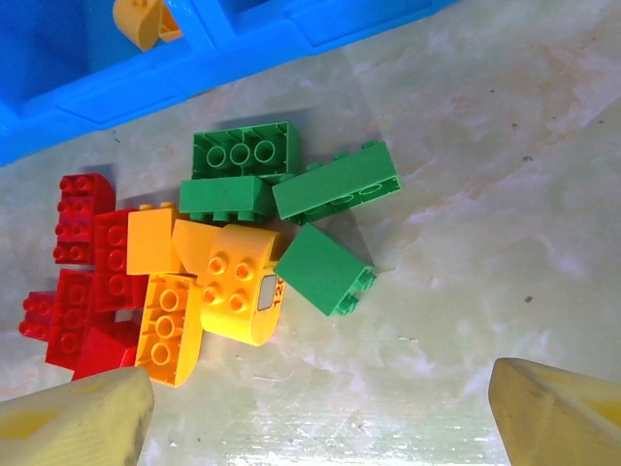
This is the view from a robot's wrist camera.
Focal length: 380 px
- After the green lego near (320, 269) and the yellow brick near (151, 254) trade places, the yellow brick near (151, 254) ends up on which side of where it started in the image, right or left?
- right
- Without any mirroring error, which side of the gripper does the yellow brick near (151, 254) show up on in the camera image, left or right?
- left
